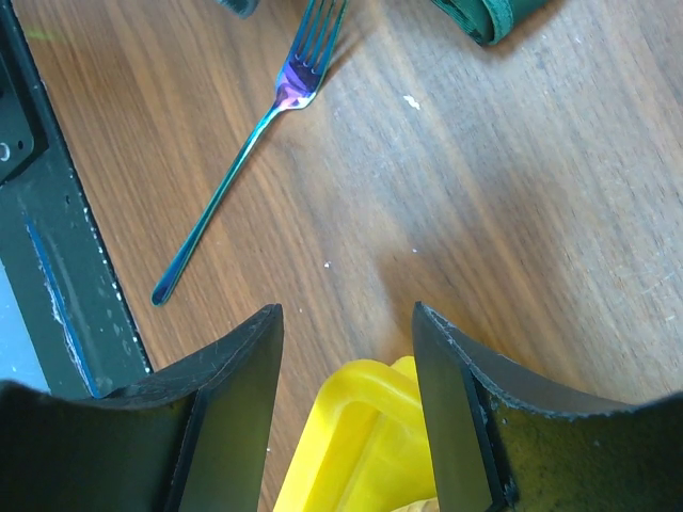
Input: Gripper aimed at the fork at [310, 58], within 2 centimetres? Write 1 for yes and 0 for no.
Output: 0
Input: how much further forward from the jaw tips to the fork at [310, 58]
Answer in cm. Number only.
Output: 12.5
